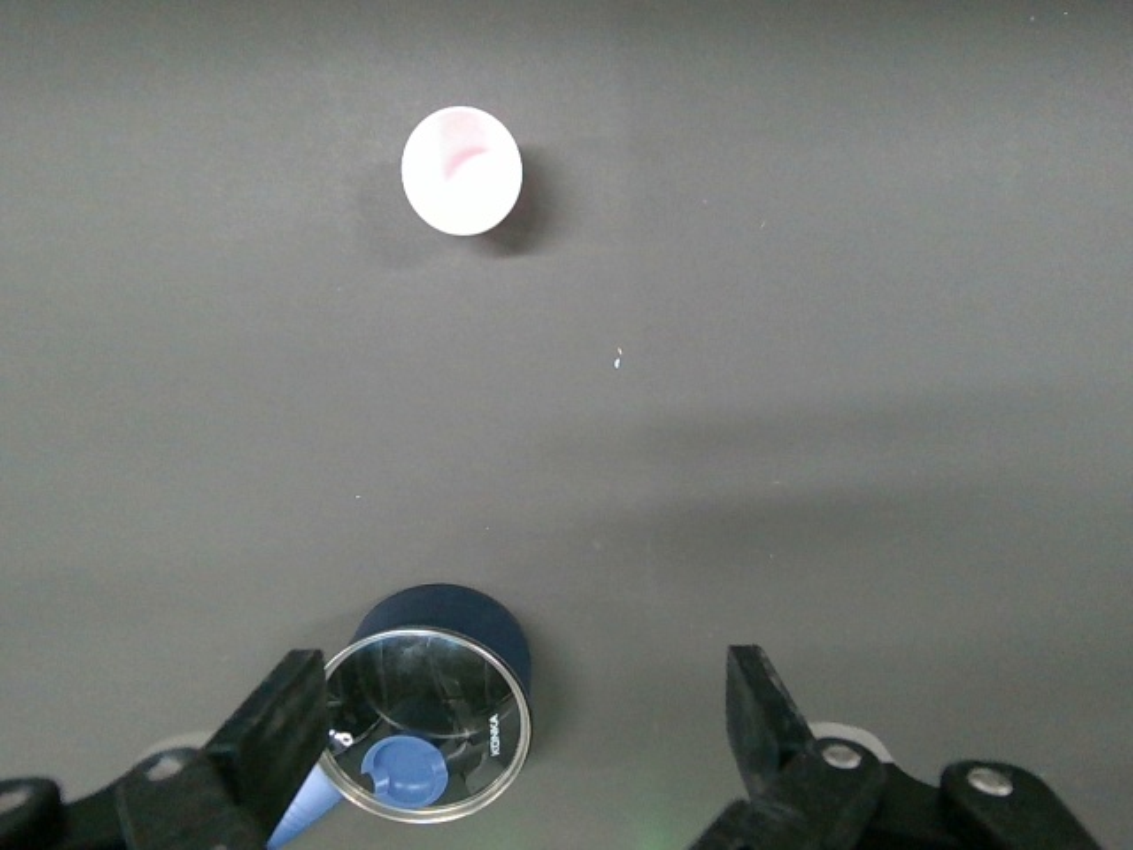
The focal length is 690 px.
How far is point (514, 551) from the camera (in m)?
0.576
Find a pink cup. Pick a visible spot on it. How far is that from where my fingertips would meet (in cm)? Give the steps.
Where the fingertips would meet: at (529, 691), depth ≈ 16.4 cm
Pink cup: at (461, 169), depth ≈ 46.4 cm
Forward = object depth − fingertip depth = 46.4 − 16.4 = 30.0 cm
Right of the fingertips ≈ -6.5 cm
Down from the fingertips ≈ -24.1 cm
Total distance = √(forward² + right² + down²) = √(30.0² + (-6.5)² + (-24.1)²) = 39.0 cm
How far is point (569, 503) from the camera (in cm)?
56.6
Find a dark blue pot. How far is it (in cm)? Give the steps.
Location: (454, 625)
Opposite edges: (378, 602), (527, 648)
Apparent size = √((527 − 378)² + (648 − 602)²) = 156 px
Physical size ≈ 13.2 cm
Depth = focal length × physical size / apparent size = 690 × 13.2 / 156 = 58.4 cm
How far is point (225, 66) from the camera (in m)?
0.487
